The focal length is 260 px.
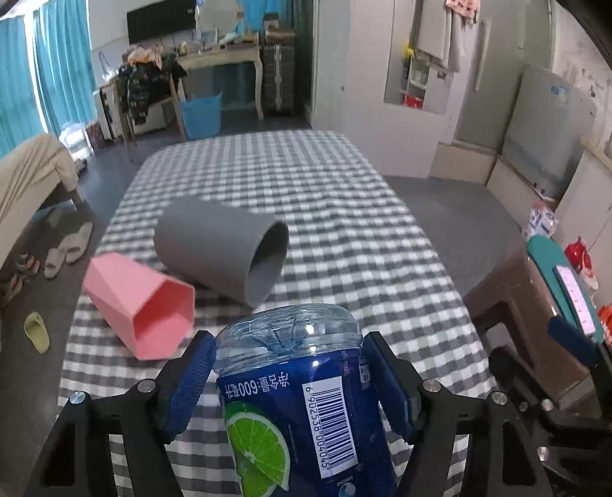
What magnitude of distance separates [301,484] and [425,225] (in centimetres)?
122.2

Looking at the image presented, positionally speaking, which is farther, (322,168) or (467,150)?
(467,150)

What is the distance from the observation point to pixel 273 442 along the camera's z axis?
66 mm

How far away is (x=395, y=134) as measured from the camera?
1223 mm

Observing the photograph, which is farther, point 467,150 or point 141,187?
point 467,150

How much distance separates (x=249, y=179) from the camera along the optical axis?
1.132 feet

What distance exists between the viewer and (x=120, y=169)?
4.841 ft

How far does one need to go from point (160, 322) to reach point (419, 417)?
20.4 centimetres

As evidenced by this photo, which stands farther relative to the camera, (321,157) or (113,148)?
(113,148)

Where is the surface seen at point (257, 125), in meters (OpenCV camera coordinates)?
(-0.388, -1.041, 1.942)

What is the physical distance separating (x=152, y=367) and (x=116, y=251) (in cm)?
16.0

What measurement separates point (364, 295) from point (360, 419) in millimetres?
148

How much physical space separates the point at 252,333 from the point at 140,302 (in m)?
0.093

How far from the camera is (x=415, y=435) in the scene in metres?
0.055

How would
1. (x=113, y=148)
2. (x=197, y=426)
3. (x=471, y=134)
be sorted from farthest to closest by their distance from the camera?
(x=113, y=148) → (x=471, y=134) → (x=197, y=426)

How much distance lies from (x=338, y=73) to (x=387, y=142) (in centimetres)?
45.4

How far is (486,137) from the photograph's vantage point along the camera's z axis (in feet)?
4.272

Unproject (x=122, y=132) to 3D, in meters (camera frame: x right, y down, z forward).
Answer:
(-1.334, -0.912, 1.403)

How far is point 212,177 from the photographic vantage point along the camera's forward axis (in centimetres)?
34.9

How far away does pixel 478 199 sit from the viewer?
54.49 inches

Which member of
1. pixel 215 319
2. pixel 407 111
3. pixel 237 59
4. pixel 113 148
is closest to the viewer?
pixel 215 319

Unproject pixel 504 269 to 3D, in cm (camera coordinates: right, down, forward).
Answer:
(41.5, 3.3, 41.3)

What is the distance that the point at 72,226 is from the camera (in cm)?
102.0
